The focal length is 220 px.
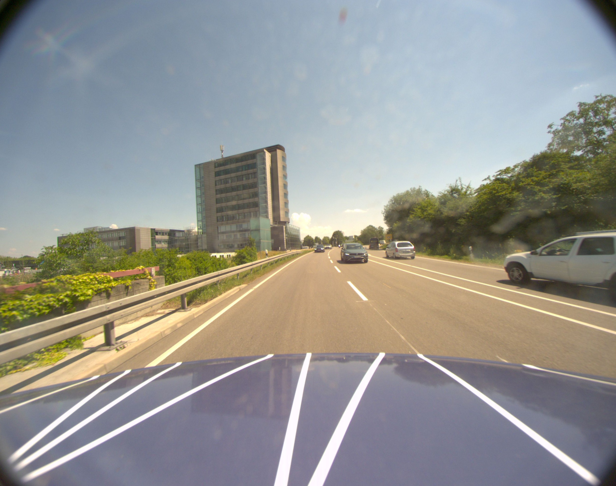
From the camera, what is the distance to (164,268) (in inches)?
753

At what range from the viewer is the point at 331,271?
12.7 meters

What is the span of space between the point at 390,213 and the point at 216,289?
1669 inches

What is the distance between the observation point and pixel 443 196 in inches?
1052

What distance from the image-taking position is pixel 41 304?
10.8 ft

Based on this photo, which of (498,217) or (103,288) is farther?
(498,217)

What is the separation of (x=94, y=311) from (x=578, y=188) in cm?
2312

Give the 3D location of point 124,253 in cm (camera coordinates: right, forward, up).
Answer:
(-1338, 1566, -56)

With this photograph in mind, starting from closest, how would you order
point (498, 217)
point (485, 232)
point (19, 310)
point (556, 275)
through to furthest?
1. point (19, 310)
2. point (556, 275)
3. point (498, 217)
4. point (485, 232)

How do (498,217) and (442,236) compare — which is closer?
(498,217)

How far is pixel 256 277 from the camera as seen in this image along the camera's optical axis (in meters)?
11.4

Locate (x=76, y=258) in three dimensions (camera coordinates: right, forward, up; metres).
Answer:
(-15.54, 14.43, -0.89)

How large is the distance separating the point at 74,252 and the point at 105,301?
46.9ft

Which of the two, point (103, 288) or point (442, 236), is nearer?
point (103, 288)

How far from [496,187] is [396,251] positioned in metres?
8.31

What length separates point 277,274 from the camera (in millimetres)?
12671

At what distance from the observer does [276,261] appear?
63.7 ft

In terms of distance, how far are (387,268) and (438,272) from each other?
2720mm

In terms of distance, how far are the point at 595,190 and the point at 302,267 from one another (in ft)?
55.9

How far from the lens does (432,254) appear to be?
75.8 ft

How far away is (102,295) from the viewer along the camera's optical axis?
4.28 meters

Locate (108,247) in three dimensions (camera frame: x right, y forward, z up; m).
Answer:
(-14.58, 15.68, -0.14)

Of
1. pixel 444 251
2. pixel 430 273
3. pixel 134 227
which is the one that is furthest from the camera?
pixel 134 227
